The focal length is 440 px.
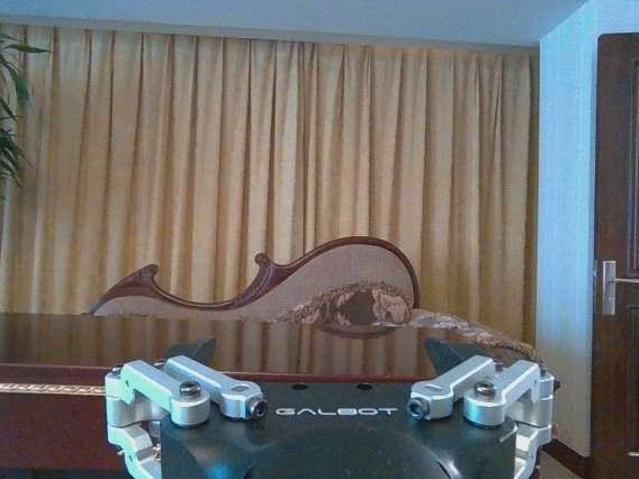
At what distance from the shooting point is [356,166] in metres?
2.864

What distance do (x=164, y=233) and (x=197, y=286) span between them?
0.390 m

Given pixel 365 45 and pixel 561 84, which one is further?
pixel 365 45

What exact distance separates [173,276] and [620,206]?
236.7cm

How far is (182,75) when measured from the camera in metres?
2.770

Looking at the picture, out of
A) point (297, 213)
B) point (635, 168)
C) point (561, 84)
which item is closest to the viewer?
point (635, 168)

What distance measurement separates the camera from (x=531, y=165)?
2.957 m

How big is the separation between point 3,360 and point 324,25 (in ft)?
7.965

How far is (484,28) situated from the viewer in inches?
99.00

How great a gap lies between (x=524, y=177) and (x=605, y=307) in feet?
3.980

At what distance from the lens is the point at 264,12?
2.396m

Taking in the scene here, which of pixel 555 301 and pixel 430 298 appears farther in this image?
pixel 430 298

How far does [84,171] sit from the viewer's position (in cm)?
268.9

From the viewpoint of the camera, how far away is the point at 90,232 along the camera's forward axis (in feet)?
8.809

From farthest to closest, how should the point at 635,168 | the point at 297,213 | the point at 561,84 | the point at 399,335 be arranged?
the point at 297,213
the point at 561,84
the point at 635,168
the point at 399,335

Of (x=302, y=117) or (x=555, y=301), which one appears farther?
(x=302, y=117)

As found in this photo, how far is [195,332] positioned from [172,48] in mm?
2470

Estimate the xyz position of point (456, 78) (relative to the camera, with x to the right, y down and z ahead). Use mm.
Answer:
(907, -1075, 2971)

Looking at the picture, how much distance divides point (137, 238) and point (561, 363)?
2485 millimetres

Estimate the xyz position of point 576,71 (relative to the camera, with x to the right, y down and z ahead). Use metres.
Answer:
(1.278, -0.838, 2.242)

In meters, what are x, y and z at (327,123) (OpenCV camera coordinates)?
(0.052, -0.745, 2.830)

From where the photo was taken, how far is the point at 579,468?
6.783 ft

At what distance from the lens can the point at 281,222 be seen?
8.982ft
